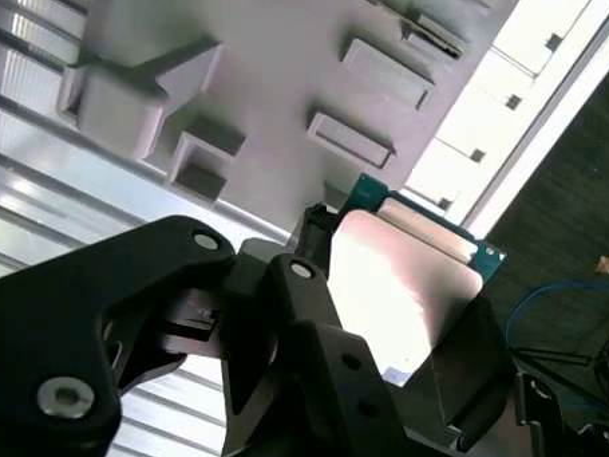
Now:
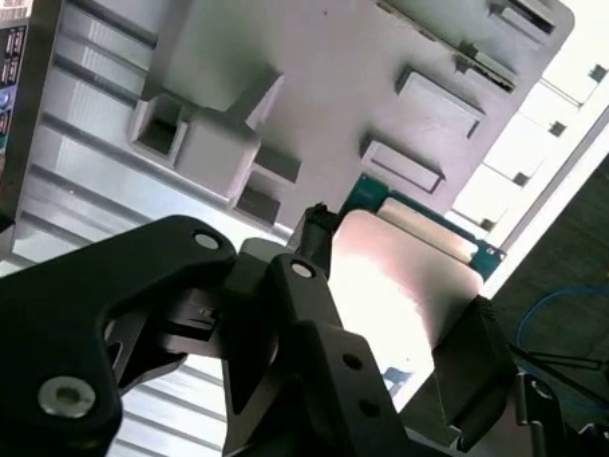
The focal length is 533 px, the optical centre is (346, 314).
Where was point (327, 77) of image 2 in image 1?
[268, 45]
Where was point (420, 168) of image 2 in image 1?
[369, 142]
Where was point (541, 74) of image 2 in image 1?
[492, 41]
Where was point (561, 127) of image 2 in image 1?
[517, 100]
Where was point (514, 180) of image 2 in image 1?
[471, 156]
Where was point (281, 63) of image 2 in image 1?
[220, 31]
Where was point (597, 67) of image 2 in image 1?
[553, 36]
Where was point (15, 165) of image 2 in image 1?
out of view
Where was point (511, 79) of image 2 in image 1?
[459, 46]
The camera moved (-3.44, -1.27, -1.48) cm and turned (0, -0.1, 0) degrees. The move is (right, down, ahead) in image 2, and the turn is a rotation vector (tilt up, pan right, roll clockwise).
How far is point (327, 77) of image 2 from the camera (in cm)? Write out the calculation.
Match in image 1: (268, 45)
Lens distortion: small
Without the rotation = (268, 45) rotated by (0, 0.1, 0) degrees = (269, 45)
Shift in x = 269 - 327 = -58 px
Pixels from centre = 269 - 346 = -77 px
Depth = (focal length × move right - pixels from centre × move ahead) / shift = (533 × (-3.44) - (-77) × (-1.48)) / (-58) = (-1833.52 - 113.96) / (-58) = -1947.48 / (-58) = 33.6 cm
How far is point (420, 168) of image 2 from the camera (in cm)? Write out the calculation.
Match in image 1: (369, 142)
Lens distortion: small
Without the rotation = (369, 142) rotated by (0, 0.1, 0) degrees = (370, 142)
Shift in x = 370 - 420 = -50 px
Pixels from centre = 370 - 346 = 24 px
Depth = (focal length × move right - pixels from centre × move ahead) / shift = (533 × (-3.44) - 24 × (-1.48)) / (-50) = (-1833.52 - (-35.52)) / (-50) = -1798 / (-50) = 36.0 cm
